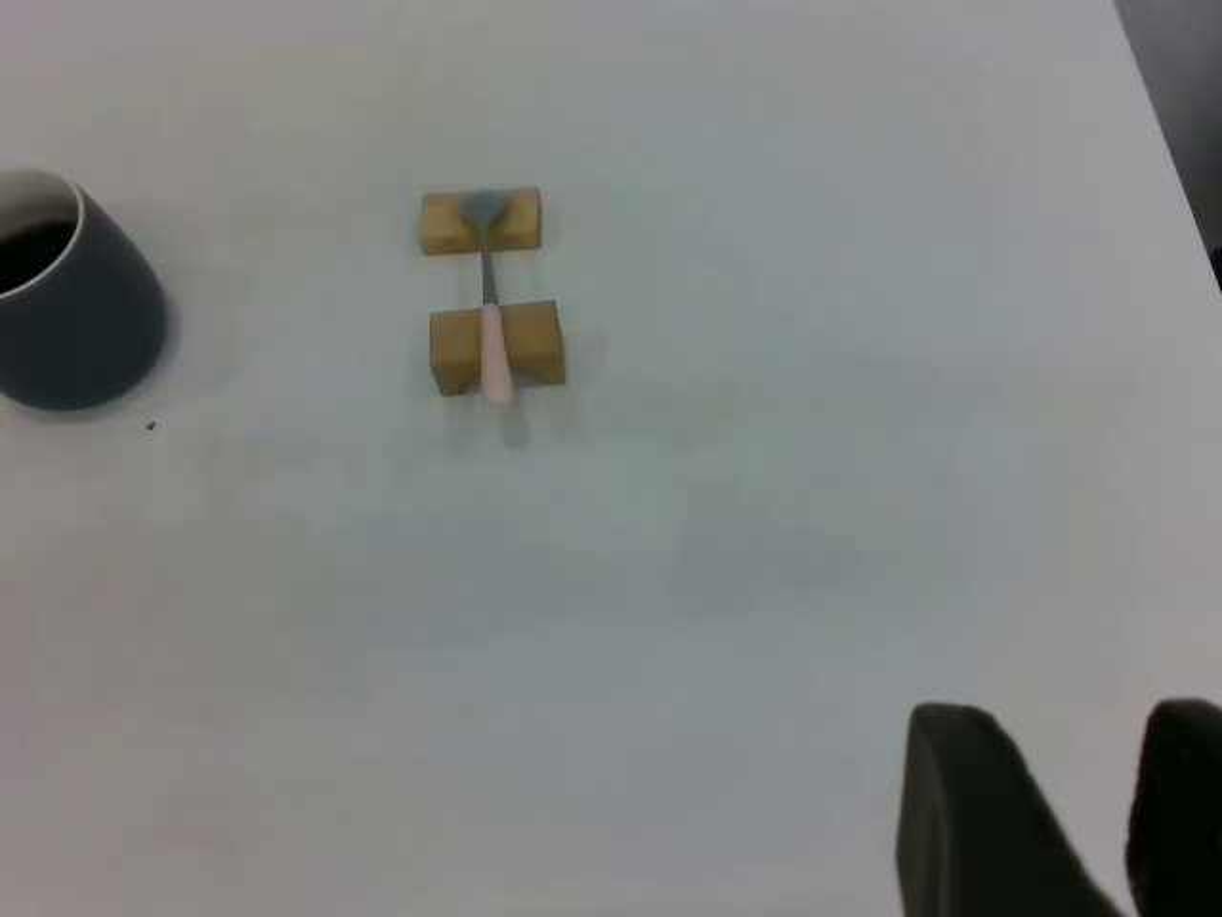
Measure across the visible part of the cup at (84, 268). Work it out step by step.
Real size ≈ 10.5 cm
Edges: (84, 191), (84, 407)
Size in pixels = 407 − 191 = 216 px
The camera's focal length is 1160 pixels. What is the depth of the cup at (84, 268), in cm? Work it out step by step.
Distance from the camera = focal length × real size ÷ size in pixels = 1160 × 10.5 ÷ 216 = 56.4 cm
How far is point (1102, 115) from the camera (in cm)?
64.7
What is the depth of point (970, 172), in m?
0.63
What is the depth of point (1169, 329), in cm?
57.4
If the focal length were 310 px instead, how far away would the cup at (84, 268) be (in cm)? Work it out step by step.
Distance from the camera = focal length × real size ÷ size in pixels = 310 × 10.5 ÷ 216 = 15.1 cm
